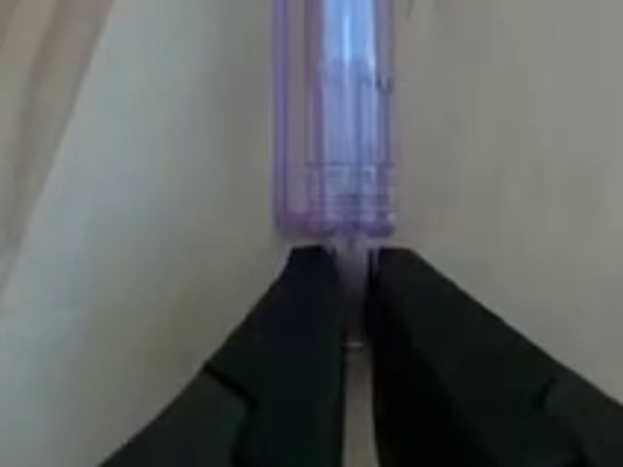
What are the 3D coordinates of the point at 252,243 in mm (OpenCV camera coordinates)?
(-6, 1, 95)

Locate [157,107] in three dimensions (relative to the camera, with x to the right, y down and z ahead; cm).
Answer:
(-1.5, -1.3, 9.4)

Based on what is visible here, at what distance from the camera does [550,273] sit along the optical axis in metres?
0.099

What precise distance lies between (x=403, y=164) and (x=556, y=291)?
20 mm

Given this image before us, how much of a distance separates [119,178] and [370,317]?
2.8cm

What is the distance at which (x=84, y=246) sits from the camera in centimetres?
9.3

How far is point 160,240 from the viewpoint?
0.094m

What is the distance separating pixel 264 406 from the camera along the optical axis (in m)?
0.070

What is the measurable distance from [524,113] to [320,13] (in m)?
0.024

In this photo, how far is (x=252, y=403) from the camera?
2.80 inches

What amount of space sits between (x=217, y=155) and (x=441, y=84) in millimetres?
24

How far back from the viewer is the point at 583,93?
0.101 metres

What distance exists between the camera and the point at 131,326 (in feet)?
0.306

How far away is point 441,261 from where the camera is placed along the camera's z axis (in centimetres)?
9.6

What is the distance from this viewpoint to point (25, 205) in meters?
0.093

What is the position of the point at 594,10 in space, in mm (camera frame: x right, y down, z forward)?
(30, -24, 102)

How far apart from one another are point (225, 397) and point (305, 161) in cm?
3.1
